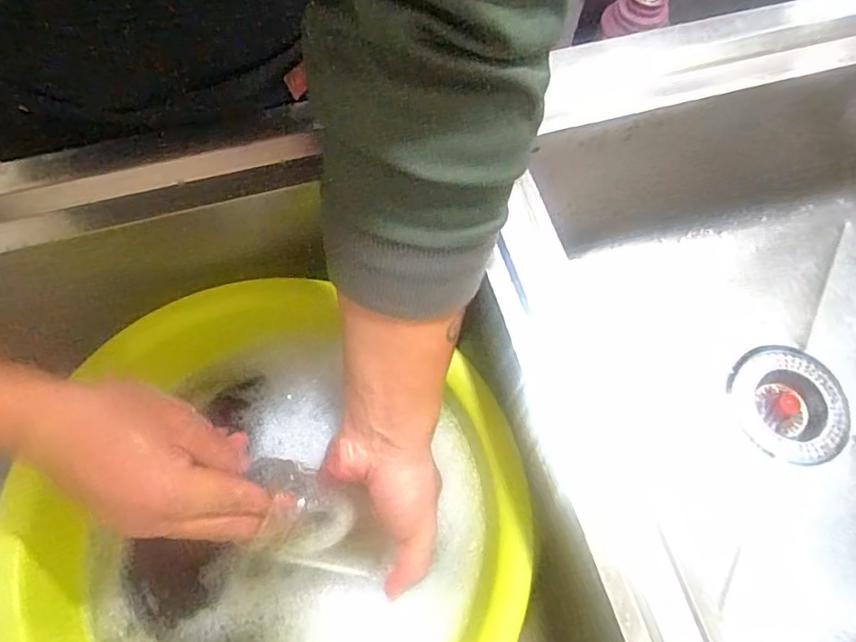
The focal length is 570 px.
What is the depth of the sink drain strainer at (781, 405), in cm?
55.8
